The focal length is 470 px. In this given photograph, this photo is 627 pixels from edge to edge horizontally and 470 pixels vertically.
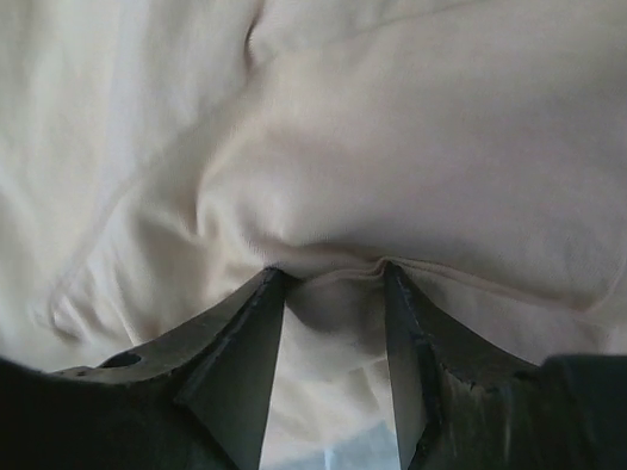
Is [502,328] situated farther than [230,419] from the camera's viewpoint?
Yes

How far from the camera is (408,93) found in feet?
0.397

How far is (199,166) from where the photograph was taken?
0.152m

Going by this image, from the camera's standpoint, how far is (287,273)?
5.91 inches

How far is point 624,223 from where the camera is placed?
0.120 meters

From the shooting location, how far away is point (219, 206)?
149 mm

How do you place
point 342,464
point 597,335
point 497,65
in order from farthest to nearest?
point 342,464
point 597,335
point 497,65

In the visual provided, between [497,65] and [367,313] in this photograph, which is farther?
[367,313]

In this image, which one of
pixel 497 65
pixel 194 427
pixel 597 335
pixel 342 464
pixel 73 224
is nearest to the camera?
pixel 194 427

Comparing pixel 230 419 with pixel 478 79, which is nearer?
pixel 230 419

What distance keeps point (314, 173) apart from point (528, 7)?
0.226 ft

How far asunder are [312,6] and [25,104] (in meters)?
0.111

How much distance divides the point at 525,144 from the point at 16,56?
16.3cm

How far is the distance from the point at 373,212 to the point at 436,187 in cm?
1.9

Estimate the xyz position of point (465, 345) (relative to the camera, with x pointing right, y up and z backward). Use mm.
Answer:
(27, -20, -83)

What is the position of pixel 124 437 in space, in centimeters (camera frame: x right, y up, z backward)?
(-2.1, -2.3, -5.5)

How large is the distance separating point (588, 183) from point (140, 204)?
0.449 feet

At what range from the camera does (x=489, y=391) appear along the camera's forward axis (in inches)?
1.61

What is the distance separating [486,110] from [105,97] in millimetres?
117

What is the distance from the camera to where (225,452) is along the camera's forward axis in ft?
0.283

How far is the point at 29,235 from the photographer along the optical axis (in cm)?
19.3

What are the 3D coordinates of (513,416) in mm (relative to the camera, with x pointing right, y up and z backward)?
(18, -16, -41)

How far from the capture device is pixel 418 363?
7.6cm
